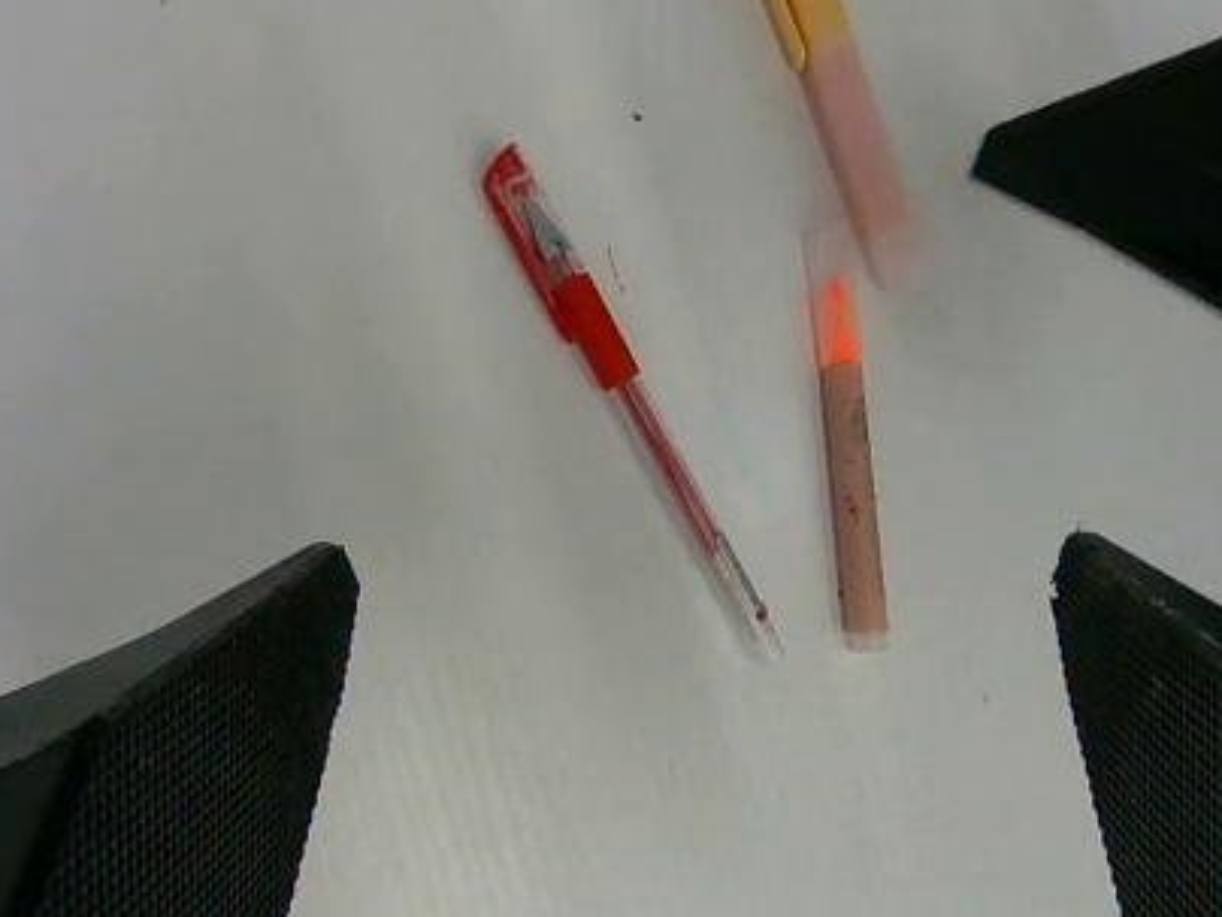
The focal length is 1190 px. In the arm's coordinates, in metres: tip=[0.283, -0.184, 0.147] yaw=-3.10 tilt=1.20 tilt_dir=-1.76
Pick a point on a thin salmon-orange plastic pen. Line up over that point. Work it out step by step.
Thin salmon-orange plastic pen: at (851, 497)
Spot straight below the gripper: (383, 639)
Gap right in the image: about 0.127 m
Gap up in the image: about 0.044 m
Image right, in the arm's axes = (cos(yaw), sin(yaw)) = (cos(-3.10), sin(-3.10)) = (-0.999, -0.042)
Image up, in the arm's axes = (-sin(yaw), cos(yaw)) = (0.042, -0.999)
Move = gap right * image right + gap up * image up = 0.127 * (-0.999, -0.042) + 0.044 * (0.042, -0.999) = (-0.125, -0.049) m
Target = tip + move = (0.283, -0.184) + (-0.125, -0.049) = (0.158, -0.233) m
Distance to move = sqrt((-0.125)^2 + (-0.049)^2) = 0.134 m
Lined up before the move (within 0.02 m)? 0.134 >= 0.02, so no
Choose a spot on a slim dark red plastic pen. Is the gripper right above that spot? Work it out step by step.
Slim dark red plastic pen: at (624, 391)
Spot straight below the gripper: (383, 639)
Gap right in the image: about 0.057 m
Gap up in the image: about 0.065 m
Image right, in the arm's axes = (cos(yaw), sin(yaw)) = (cos(-3.10), sin(-3.10)) = (-0.999, -0.042)
Image up, in the arm's axes = (-sin(yaw), cos(yaw)) = (0.042, -0.999)
Move = gap right * image right + gap up * image up = 0.057 * (-0.999, -0.042) + 0.065 * (0.042, -0.999) = (-0.054, -0.067) m
Target = tip + move = (0.283, -0.184) + (-0.054, -0.067) = (0.229, -0.251) m
Distance to move = sqrt((-0.054)^2 + (-0.067)^2) = 0.086 m
Lined up (within 0.02 m)? 0.086 >= 0.02, so no
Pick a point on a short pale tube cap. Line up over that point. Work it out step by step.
Short pale tube cap: at (830, 95)
Spot straight below the gripper: (383, 639)
Gap right in the image: about 0.116 m
Gap up in the image: about 0.159 m
Image right, in the arm's axes = (cos(yaw), sin(yaw)) = (cos(-3.10), sin(-3.10)) = (-0.999, -0.042)
Image up, in the arm's axes = (-sin(yaw), cos(yaw)) = (0.042, -0.999)
Move = gap right * image right + gap up * image up = 0.116 * (-0.999, -0.042) + 0.159 * (0.042, -0.999) = (-0.109, -0.164) m
Target = tip + move = (0.283, -0.184) + (-0.109, -0.164) = (0.174, -0.348) m
Distance to move = sqrt((-0.109)^2 + (-0.164)^2) = 0.197 m
Lined up before the move (within 0.02 m)? 0.197 >= 0.02, so no
